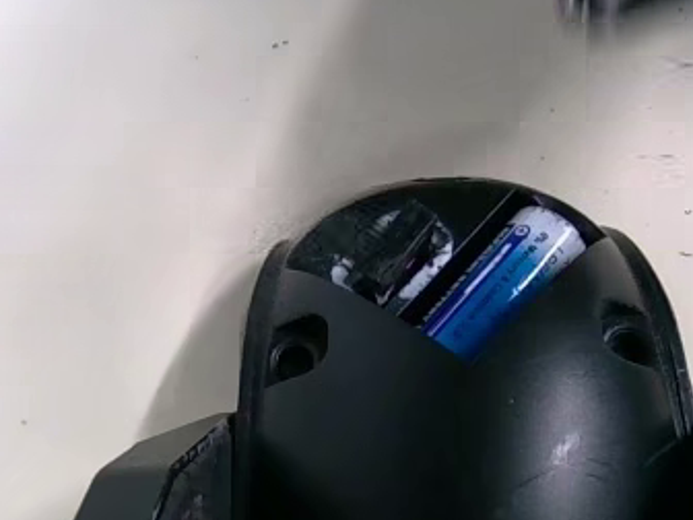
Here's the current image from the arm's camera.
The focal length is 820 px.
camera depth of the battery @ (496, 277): 0.101 m
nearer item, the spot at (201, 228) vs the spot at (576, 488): the spot at (576, 488)
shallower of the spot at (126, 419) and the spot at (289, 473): the spot at (289, 473)
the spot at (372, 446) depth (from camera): 0.090 m
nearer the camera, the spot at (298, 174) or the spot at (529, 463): the spot at (529, 463)
